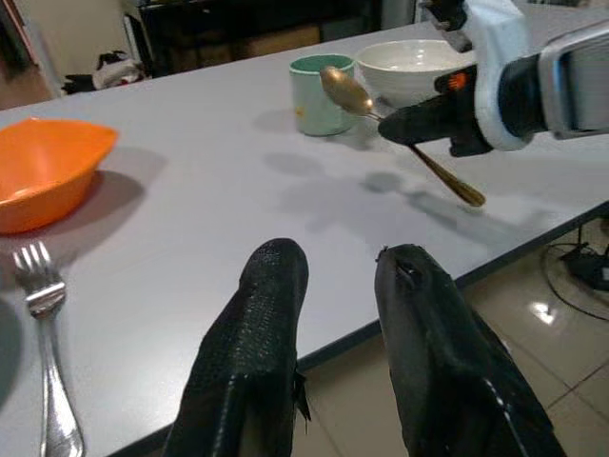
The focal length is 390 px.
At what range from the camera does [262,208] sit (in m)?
0.355

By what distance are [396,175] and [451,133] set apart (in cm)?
11.6

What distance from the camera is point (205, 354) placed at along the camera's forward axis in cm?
6.4

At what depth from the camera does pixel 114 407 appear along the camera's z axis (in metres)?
0.212

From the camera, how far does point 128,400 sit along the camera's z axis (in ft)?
0.704

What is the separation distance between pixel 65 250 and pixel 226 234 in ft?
0.451

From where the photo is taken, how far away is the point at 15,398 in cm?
21.9

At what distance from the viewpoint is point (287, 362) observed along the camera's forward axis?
6.2cm

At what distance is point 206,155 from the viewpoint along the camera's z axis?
0.448 metres

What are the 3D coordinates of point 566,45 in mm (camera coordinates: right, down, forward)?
(134, -96, 199)

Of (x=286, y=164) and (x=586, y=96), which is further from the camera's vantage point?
(x=286, y=164)

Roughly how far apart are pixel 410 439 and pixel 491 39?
0.230m

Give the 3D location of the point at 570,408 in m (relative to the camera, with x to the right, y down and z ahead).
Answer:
(0.579, 0.396, 0.853)

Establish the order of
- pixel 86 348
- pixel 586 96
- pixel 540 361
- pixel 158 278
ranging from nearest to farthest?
pixel 586 96, pixel 86 348, pixel 158 278, pixel 540 361

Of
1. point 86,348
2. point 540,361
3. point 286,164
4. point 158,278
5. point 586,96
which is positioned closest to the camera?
point 586,96

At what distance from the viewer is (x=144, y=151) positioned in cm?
46.5

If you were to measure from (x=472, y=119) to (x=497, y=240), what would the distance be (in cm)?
10.2

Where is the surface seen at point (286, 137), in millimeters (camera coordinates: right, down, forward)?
(-26, -111, 470)

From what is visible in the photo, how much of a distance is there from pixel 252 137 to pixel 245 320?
17.13 inches

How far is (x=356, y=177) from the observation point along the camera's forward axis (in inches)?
15.13

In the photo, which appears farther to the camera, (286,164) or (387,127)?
(286,164)

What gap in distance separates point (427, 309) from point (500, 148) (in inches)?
8.14
